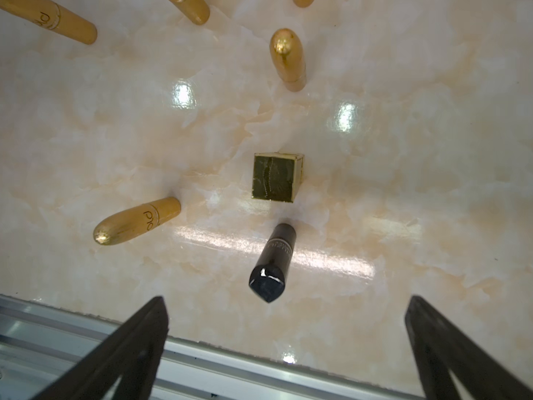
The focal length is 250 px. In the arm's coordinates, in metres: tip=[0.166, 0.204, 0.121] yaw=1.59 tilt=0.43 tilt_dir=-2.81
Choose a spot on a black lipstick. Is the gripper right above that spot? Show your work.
Black lipstick: at (274, 259)
Going straight down, the gripper lands at: (306, 231)
Gap right in the image ≈ -0.015 m
Gap up in the image ≈ 0.000 m
Image right, in the arm's axes = (cos(yaw), sin(yaw)) = (cos(1.59), sin(1.59)) = (-0.019, 1.000)
Image up, in the arm's axes = (-sin(yaw), cos(yaw)) = (-1.000, -0.019)
Move = gap right × image right + gap up × image up = -0.015 × (-0.019, 1.000) + 0.000 × (-1.000, -0.019) = (0.000, -0.015) m
Goal = tip + move = (0.166, 0.204) + (0.000, -0.015) = (0.166, 0.189) m
Length of the move = √(0.000² + (-0.015)²) = 0.015 m
Lined up (within 0.02 m)? 0.015 < 0.02, so yes
